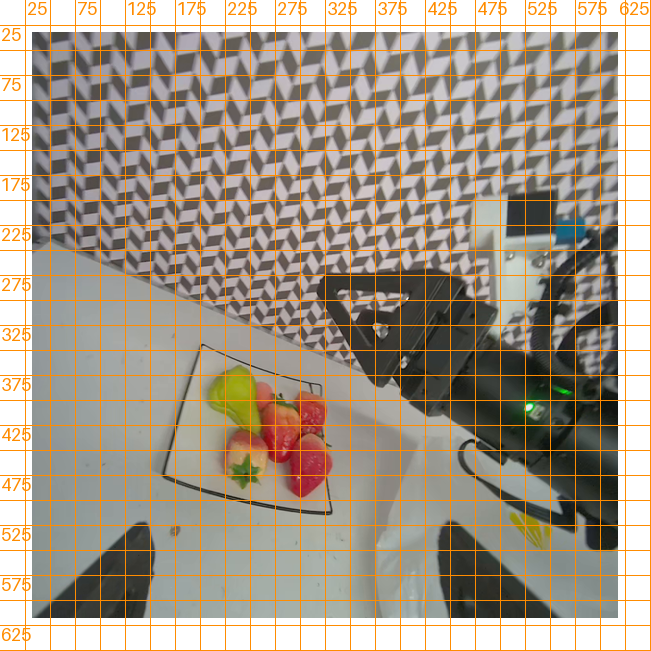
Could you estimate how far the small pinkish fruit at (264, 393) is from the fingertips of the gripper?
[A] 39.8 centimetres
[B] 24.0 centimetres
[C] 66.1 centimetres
[A] 39.8 centimetres

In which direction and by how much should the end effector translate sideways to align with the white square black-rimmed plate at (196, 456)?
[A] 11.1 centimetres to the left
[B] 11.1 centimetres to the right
[A] 11.1 centimetres to the left

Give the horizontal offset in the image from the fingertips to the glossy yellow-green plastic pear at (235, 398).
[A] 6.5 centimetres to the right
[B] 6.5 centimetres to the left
[B] 6.5 centimetres to the left

